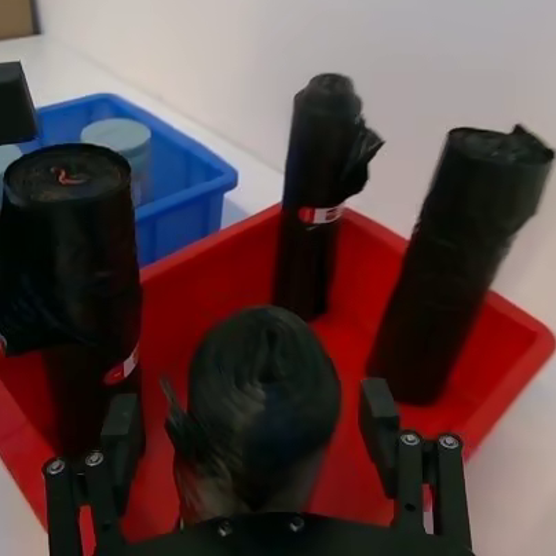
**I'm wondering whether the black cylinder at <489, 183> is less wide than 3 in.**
yes

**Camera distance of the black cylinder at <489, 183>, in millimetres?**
232 mm

